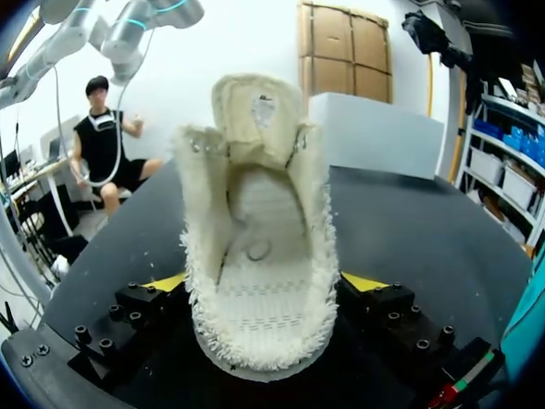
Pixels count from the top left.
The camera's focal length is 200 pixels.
From this vantage point, how far off is pixel (369, 284) in cm?
approximately 8 centimetres

From this vantage point, how far off is pixel (394, 288) in cm?
approximately 7 centimetres

From this vantage point, how far off is pixel (165, 303) in cm?
approximately 7 centimetres

From this vantage point, how far off is pixel (249, 267) in cm?
approximately 12 centimetres

From this vantage point, how far off is pixel (143, 167) in cm?
approximately 110 centimetres

From this vantage point, how far off is pixel (295, 110) in cm?
approximately 13 centimetres

Are the camera and pixel (189, 197) separated by more than 20 centimetres? Yes or no?
no

I'd like to know the distance between pixel (189, 197) and pixel (369, 284). Use cm.
approximately 10 centimetres

